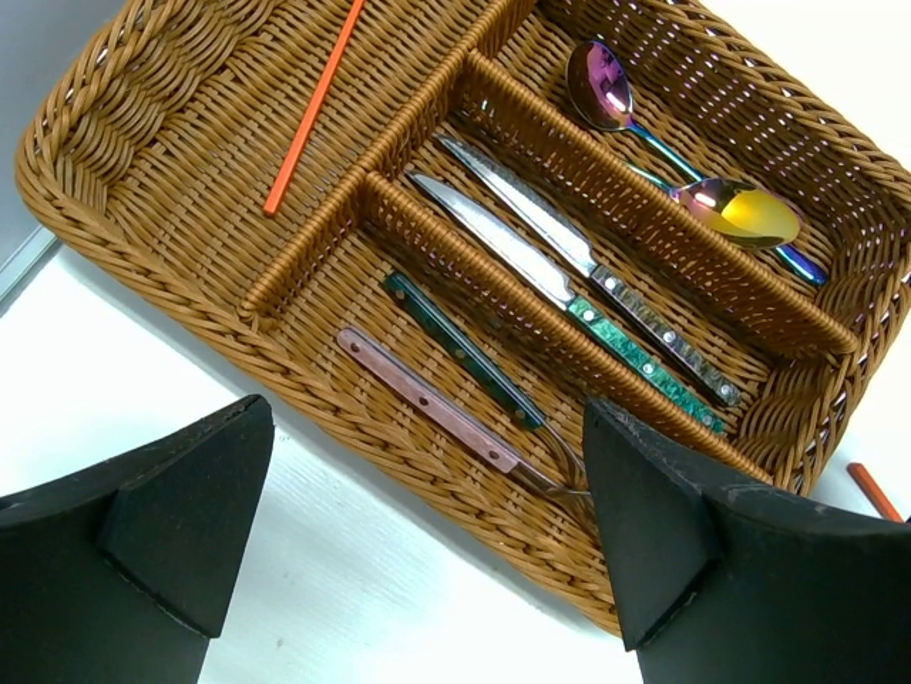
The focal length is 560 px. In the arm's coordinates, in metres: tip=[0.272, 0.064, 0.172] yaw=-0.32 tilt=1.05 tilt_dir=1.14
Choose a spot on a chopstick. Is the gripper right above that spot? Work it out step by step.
Chopstick: pixel (299, 143)
Going straight down, the gripper lands at: (382, 421)
Gap right in the image: about -0.050 m
Gap up in the image: about 0.151 m
Image right, in the arm's axes = (cos(yaw), sin(yaw)) = (cos(-0.32), sin(-0.32)) = (0.949, -0.315)
Image up, in the arm's axes = (-sin(yaw), cos(yaw)) = (0.315, 0.949)
Move = gap right * image right + gap up * image up = -0.050 * (0.949, -0.315) + 0.151 * (0.315, 0.949) = (0.000, 0.159) m
Goal = tip + move = (0.272, 0.064) + (0.000, 0.159) = (0.272, 0.223) m
Distance to move = sqrt(0.000^2 + 0.159^2) = 0.159 m
Lined up (within 0.02 m)? 0.159 >= 0.02, so no
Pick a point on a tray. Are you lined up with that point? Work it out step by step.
Tray: pixel (153, 148)
Going straight down, the gripper lands at: (382, 421)
Gap right in the image: about -0.126 m
Gap up in the image: about 0.143 m
Image right, in the arm's axes = (cos(yaw), sin(yaw)) = (cos(-0.32), sin(-0.32)) = (0.949, -0.315)
Image up, in the arm's axes = (-sin(yaw), cos(yaw)) = (0.315, 0.949)
Move = gap right * image right + gap up * image up = -0.126 * (0.949, -0.315) + 0.143 * (0.315, 0.949) = (-0.075, 0.175) m
Goal = tip + move = (0.272, 0.064) + (-0.075, 0.175) = (0.197, 0.239) m
Distance to move = sqrt((-0.075)^2 + 0.175^2) = 0.190 m
Lined up (within 0.02 m)? 0.190 >= 0.02, so no
